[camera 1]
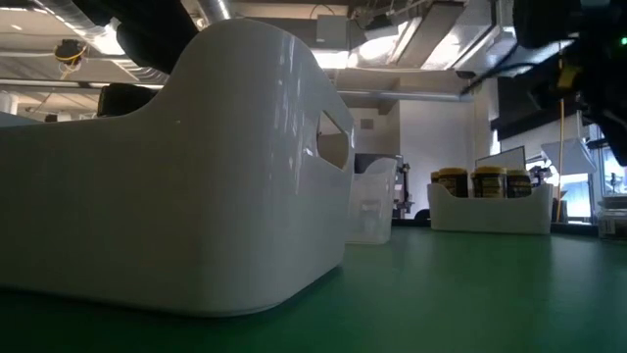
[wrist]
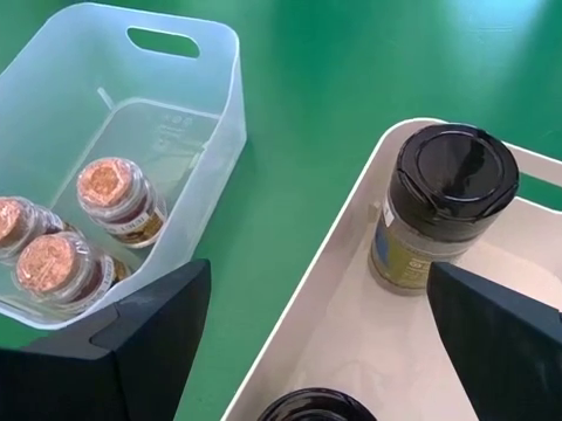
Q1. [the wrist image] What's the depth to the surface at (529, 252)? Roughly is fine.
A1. 0.22 meters

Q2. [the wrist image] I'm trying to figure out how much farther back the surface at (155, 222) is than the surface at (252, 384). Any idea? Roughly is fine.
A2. 0.09 meters

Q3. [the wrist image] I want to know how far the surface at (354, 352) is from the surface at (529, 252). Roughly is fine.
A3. 0.12 meters

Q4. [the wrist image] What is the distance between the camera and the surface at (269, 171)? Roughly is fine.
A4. 0.28 meters

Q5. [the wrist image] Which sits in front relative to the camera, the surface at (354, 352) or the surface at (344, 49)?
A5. the surface at (354, 352)

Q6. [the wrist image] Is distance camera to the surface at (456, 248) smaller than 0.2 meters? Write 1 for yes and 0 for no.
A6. 1

